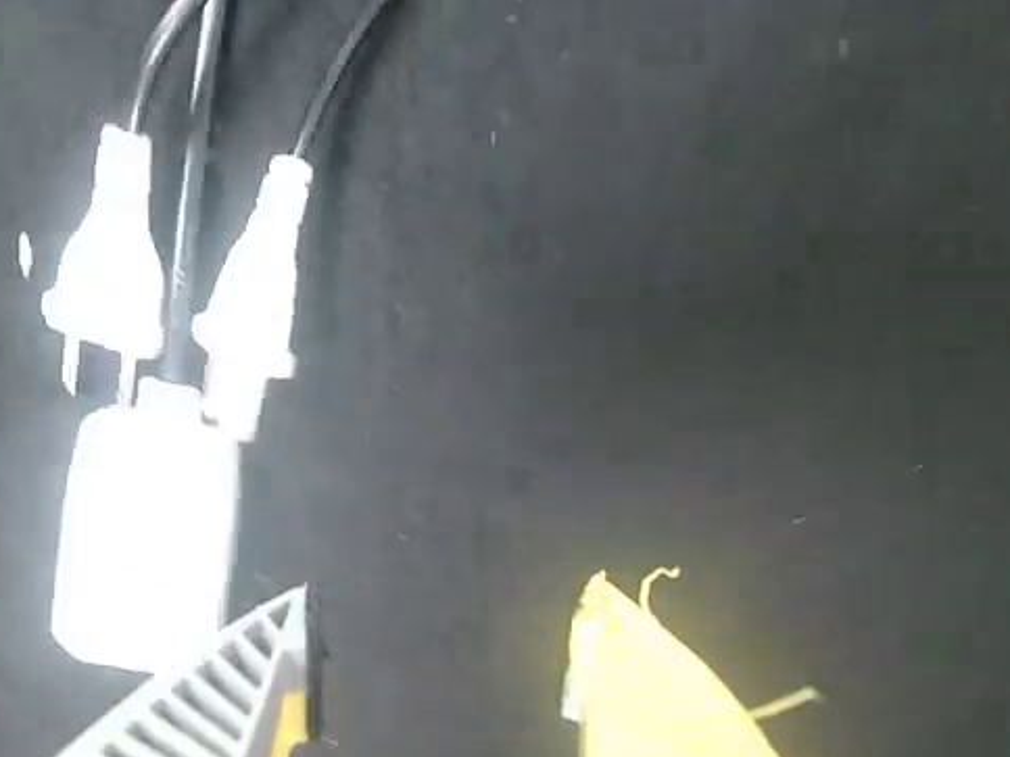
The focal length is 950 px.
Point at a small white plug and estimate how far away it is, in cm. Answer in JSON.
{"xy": [245, 322], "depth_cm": 19.1}
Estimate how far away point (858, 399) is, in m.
0.19
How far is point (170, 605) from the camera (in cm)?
18.8
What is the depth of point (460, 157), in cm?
18.8
